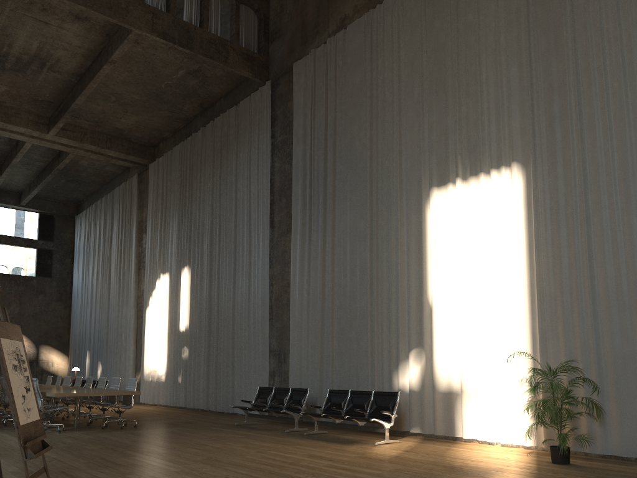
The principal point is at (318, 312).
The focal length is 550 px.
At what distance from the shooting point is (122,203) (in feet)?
71.6

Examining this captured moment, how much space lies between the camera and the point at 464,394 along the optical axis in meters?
8.92

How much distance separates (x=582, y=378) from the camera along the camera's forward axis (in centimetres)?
693

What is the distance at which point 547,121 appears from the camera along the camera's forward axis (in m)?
8.25

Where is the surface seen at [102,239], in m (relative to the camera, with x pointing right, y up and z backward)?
(-9.25, 3.12, -23.39)

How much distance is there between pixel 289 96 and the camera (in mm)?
13761

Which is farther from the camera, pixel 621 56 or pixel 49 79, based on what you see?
pixel 49 79

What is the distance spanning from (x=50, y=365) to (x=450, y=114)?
23047 millimetres

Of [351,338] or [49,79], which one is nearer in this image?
[351,338]

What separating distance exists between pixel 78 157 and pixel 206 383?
11535mm

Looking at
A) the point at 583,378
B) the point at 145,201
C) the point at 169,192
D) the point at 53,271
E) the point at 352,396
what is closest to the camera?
the point at 583,378

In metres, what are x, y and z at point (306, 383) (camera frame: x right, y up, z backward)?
(-0.27, -1.55, -12.12)

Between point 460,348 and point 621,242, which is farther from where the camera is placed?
point 460,348

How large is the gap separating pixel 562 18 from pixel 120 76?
11.8m

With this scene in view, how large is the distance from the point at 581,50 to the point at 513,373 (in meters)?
4.82

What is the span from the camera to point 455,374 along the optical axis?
361 inches

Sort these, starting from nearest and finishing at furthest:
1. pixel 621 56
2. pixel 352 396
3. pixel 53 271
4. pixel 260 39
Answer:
pixel 621 56 → pixel 352 396 → pixel 260 39 → pixel 53 271

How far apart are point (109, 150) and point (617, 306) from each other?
17239mm

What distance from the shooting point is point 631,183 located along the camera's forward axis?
23.8 ft

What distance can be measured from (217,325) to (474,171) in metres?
8.71

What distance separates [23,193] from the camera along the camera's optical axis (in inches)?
977

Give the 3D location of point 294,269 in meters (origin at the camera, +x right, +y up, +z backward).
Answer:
(-0.56, 1.01, -12.81)

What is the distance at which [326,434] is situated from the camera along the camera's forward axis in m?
10.1
